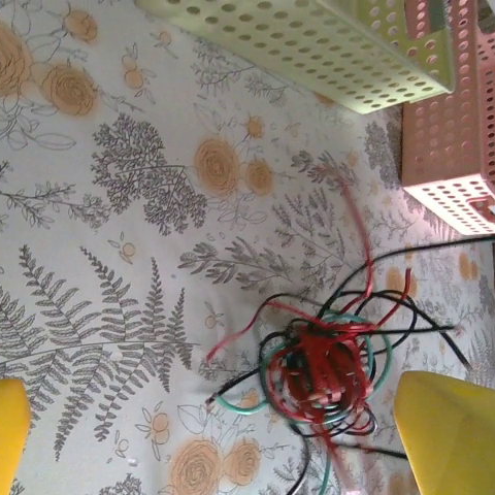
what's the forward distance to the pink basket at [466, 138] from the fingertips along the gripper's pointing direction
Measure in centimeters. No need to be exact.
34 centimeters
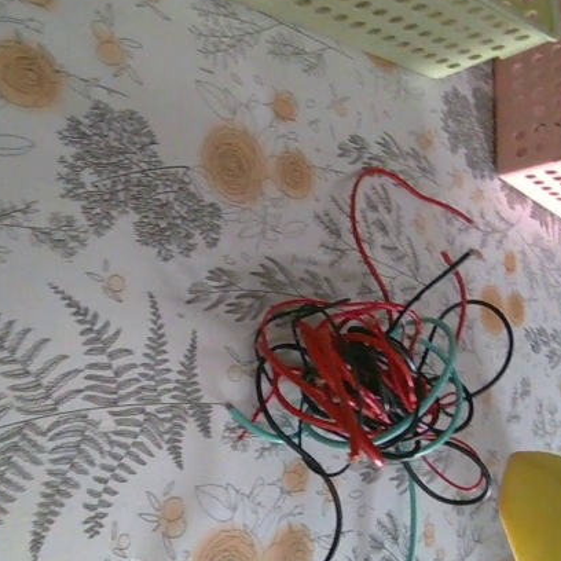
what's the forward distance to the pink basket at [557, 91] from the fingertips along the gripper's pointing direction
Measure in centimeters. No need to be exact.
37 centimeters
